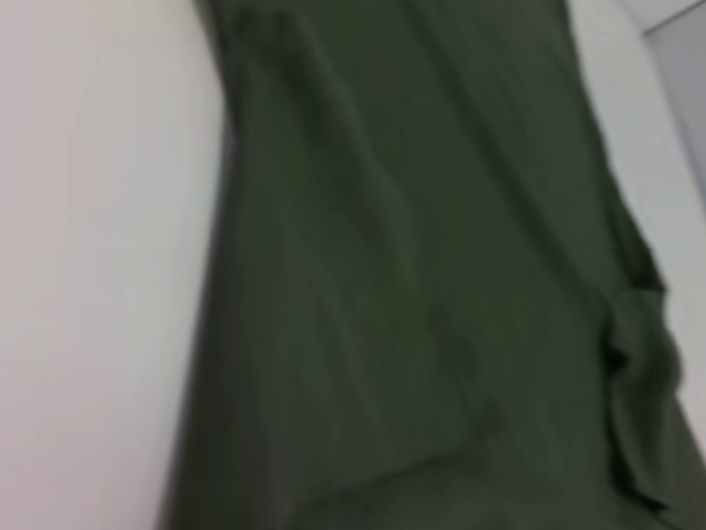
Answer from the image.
**Question:** In this picture, how far from the camera is pixel (391, 388)?
(A) 114 cm (B) 59 cm (C) 219 cm (D) 31 cm
**Answer:** (D)

**Question:** Estimate depth: pixel (690, 407).
(A) 9 cm (B) 33 cm (C) 64 cm (D) 17 cm
**Answer:** (C)

**Question:** Who's farther from the camera here, pixel (500, 501) or pixel (427, 176)?
(A) pixel (427, 176) (B) pixel (500, 501)
**Answer:** (A)

**Question:** For my depth test, please say which of pixel (576, 240) and pixel (181, 90) is the farther object.
(A) pixel (181, 90) (B) pixel (576, 240)
**Answer:** (B)

